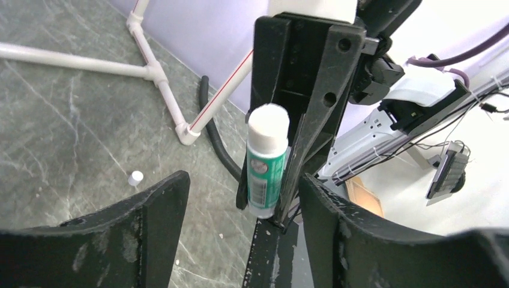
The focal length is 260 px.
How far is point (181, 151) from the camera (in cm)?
57.7
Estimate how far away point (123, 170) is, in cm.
46.3
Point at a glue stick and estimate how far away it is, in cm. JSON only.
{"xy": [269, 120], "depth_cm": 11.2}
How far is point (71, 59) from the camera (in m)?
0.497
